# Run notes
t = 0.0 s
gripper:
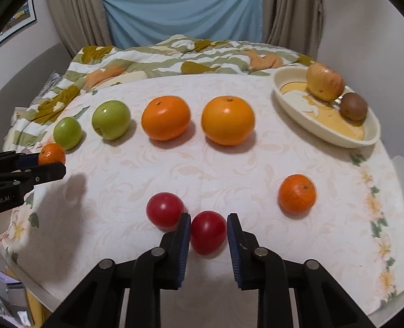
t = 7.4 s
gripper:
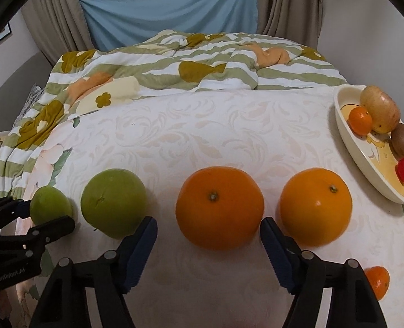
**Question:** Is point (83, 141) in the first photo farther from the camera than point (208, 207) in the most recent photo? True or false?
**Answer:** True.

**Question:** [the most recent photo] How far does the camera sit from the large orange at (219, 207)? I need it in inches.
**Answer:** 3.7

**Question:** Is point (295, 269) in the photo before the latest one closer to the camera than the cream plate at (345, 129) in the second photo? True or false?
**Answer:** True.

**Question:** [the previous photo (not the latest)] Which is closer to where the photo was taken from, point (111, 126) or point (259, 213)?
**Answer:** point (259, 213)

